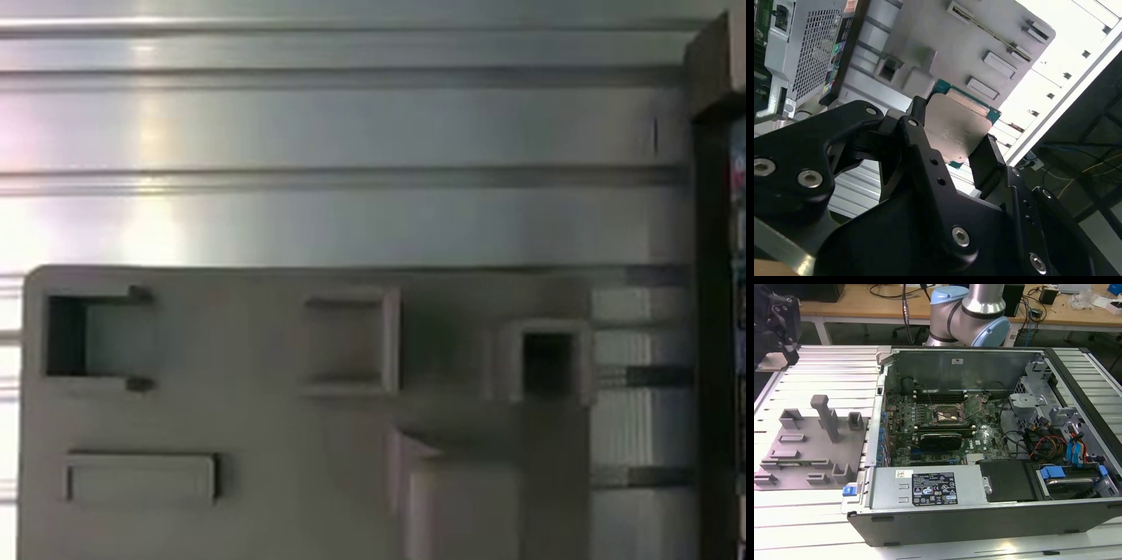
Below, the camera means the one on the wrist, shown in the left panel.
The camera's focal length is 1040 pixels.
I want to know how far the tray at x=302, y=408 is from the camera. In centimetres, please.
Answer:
39.3 cm.
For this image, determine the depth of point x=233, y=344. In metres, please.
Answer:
Its depth is about 0.393 m.
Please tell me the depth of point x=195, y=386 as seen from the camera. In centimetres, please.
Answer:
I'd say 39.1 cm.
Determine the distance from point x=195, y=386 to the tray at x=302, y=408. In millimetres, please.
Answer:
Approximately 42 mm.
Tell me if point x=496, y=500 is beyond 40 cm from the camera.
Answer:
nope
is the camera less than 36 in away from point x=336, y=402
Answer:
yep
